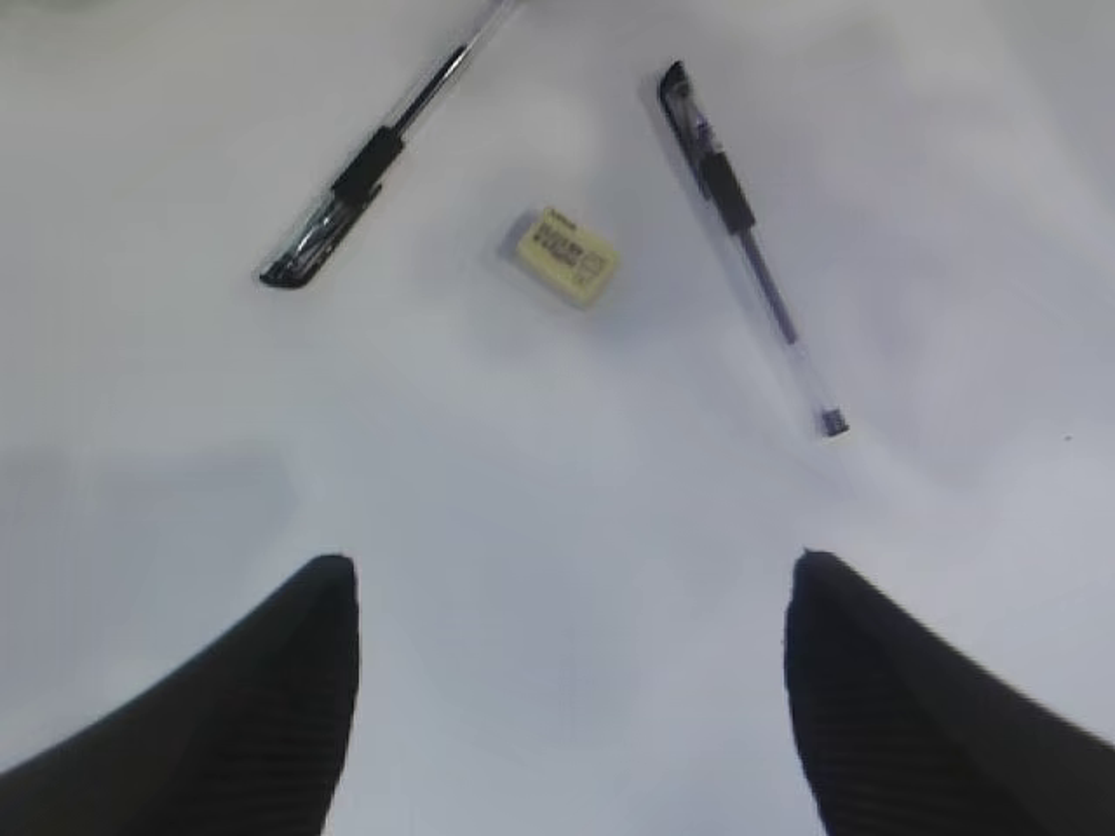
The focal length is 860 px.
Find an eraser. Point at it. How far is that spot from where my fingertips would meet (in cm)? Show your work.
Where the fingertips would meet: at (574, 616), depth ≈ 12.0 cm
Eraser: at (563, 256), depth ≈ 29.5 cm
Ahead = object depth - fingertip depth = 29.5 - 12.0 = 17.5 cm
Right of the fingertips ≈ 0.0 cm
Down from the fingertips ≈ -7.8 cm
Total distance = √(ahead² + right² + down²) = √(17.5² + 0.0² + (-7.8)²) = 19.2 cm
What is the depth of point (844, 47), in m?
0.341
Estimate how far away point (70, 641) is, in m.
0.260
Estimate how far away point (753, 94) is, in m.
0.331
